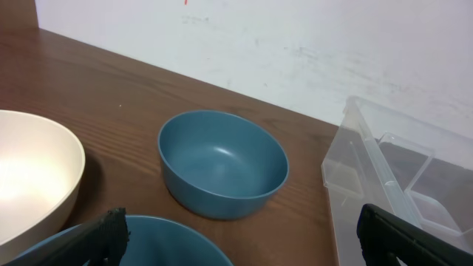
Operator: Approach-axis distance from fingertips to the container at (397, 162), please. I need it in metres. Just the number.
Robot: 0.29
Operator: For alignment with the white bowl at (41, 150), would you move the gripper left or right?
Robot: left
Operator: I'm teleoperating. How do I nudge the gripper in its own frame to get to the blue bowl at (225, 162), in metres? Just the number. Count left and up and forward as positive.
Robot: 0.02, -0.13, 0.24
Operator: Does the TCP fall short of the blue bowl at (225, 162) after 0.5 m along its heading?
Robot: nope
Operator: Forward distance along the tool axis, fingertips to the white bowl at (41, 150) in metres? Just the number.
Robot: 0.15
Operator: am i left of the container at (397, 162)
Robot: yep
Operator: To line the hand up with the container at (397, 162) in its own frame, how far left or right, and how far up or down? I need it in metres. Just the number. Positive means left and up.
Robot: -0.29, -0.16
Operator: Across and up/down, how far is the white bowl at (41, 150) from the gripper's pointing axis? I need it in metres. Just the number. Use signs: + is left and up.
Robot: 0.21, -0.06
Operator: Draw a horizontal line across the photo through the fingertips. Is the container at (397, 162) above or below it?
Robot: above
